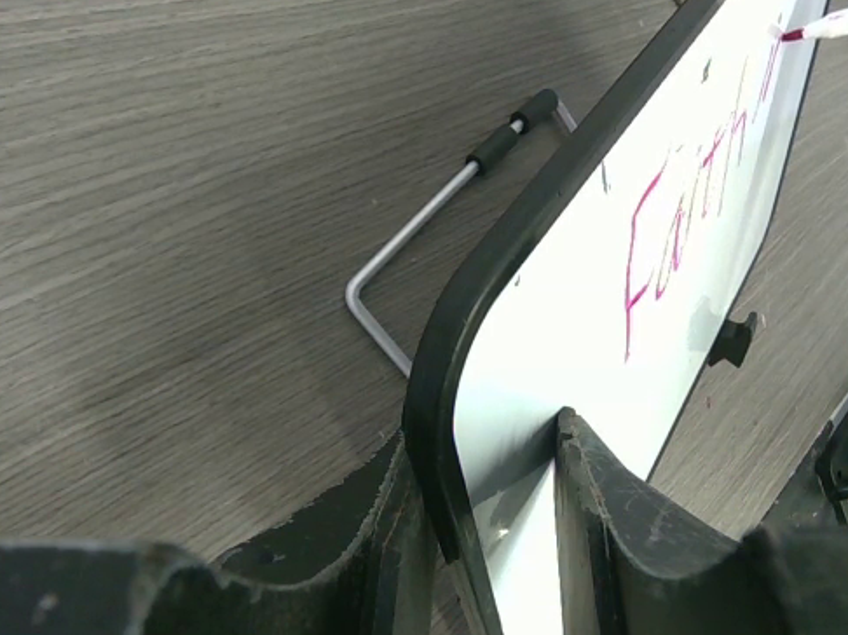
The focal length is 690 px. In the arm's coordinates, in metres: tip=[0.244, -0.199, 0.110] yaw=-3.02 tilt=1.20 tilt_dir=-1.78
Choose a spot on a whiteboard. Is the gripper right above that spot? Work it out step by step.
Whiteboard: pixel (590, 304)
Going straight down, the gripper lands at: (304, 447)
Offset right in the picture ~ 0.005 m
Offset up in the picture ~ 0.024 m
Picture right, in the arm's axes = (cos(yaw), sin(yaw)) = (cos(-3.02), sin(-3.02)) = (-0.993, -0.121)
Picture up, in the arm's axes = (-sin(yaw), cos(yaw)) = (0.121, -0.993)
Move = offset right * picture right + offset up * picture up = 0.005 * (-0.993, -0.121) + 0.024 * (0.121, -0.993) = (-0.002, -0.024) m
New position = tip + move = (0.244, -0.199) + (-0.002, -0.024) = (0.242, -0.223) m
Length of the move = sqrt((-0.002)**2 + (-0.024)**2) = 0.024 m
Lined up (within 0.02 m)? 0.024 >= 0.02, so no
